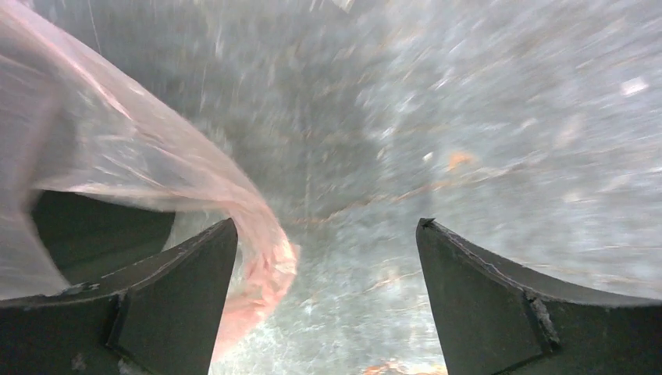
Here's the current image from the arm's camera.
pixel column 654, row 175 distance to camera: 22.4 cm.
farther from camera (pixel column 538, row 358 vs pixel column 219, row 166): Pixel column 219, row 166.
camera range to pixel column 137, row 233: 23.8 cm.
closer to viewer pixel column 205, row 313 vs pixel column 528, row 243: Pixel column 205, row 313.
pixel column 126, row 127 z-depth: 24.4 cm.
